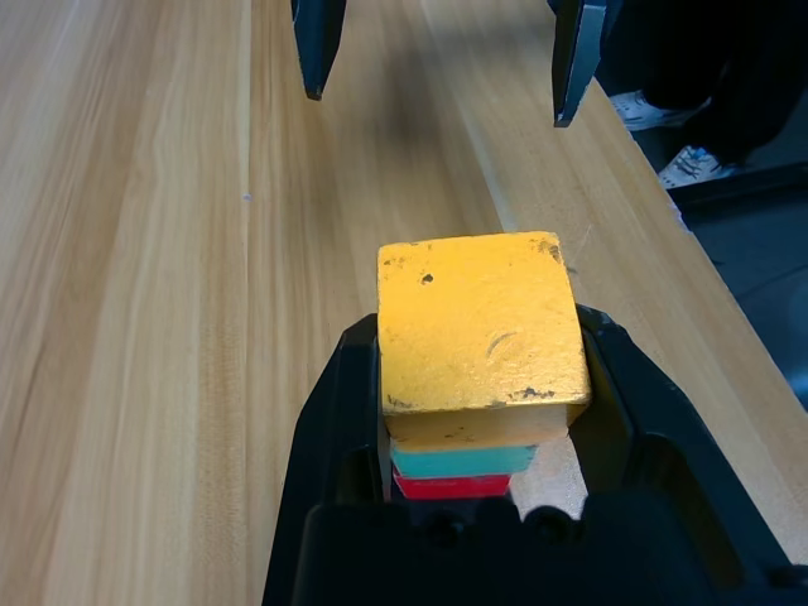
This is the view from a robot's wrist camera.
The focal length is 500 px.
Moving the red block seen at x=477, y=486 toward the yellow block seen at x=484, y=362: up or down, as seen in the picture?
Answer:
Up.
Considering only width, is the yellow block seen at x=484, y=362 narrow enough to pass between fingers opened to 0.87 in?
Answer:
No.
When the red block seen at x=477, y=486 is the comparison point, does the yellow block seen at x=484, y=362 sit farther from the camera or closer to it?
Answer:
Closer.
